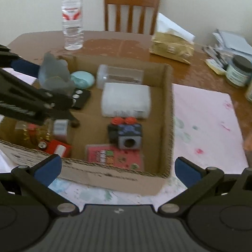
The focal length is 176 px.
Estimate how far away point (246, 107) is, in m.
0.38
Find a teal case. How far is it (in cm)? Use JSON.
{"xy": [82, 79], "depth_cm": 36.0}
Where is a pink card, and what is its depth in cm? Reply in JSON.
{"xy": [115, 155], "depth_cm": 25.7}
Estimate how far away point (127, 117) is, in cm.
30.6
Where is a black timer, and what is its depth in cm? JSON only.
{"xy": [80, 97], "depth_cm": 34.1}
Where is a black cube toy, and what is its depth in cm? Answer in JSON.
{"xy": [127, 135], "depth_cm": 24.3}
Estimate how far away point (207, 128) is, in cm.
32.8
